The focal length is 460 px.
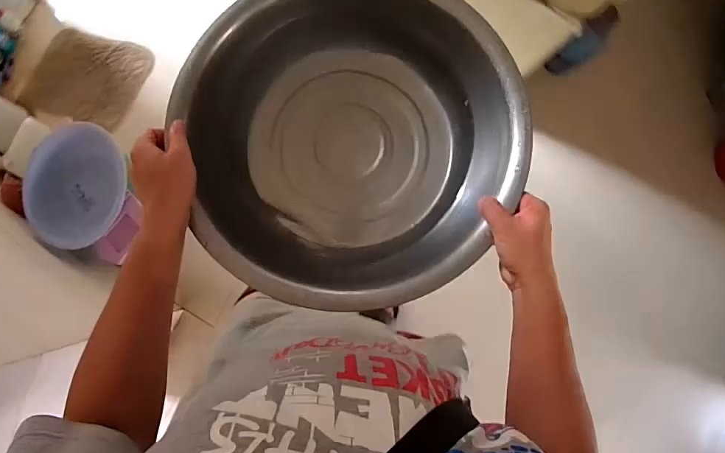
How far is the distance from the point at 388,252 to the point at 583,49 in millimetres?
1262

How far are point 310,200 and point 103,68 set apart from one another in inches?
46.78

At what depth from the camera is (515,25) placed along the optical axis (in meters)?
1.006

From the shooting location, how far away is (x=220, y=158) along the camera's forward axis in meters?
0.593

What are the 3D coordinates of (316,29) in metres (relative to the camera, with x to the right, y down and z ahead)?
(-0.057, -0.240, 0.517)

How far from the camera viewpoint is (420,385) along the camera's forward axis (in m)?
0.365

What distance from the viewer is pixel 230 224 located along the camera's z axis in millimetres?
584

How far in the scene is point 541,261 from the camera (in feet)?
1.423

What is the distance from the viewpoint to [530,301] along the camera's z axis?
0.431 metres

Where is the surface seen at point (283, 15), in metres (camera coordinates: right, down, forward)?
(-0.095, -0.252, 0.497)

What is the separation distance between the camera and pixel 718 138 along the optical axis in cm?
160.7

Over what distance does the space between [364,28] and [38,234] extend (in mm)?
947

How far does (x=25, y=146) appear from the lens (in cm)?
98.1

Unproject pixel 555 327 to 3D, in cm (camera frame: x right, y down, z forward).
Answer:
(18.9, 10.1, 41.1)

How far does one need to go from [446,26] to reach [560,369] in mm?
413

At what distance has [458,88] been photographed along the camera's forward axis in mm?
579
